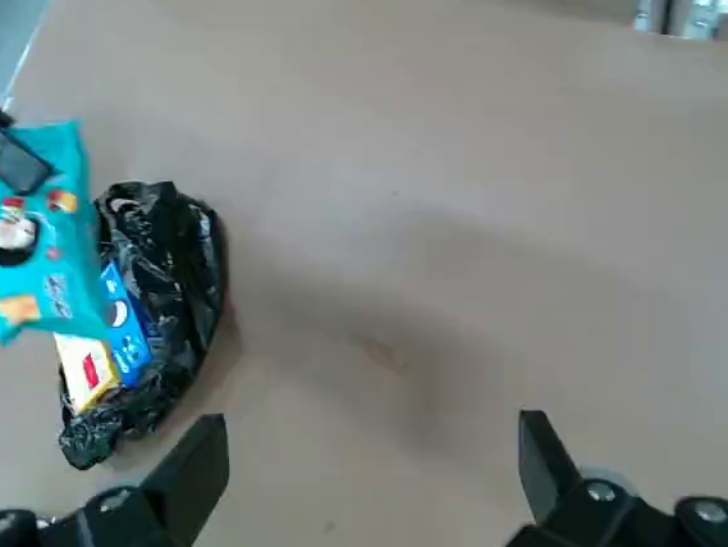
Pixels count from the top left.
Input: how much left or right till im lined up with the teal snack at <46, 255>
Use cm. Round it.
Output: 25 cm left
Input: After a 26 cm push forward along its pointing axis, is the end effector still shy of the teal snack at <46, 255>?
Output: no
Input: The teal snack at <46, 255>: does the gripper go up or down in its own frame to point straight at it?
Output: up
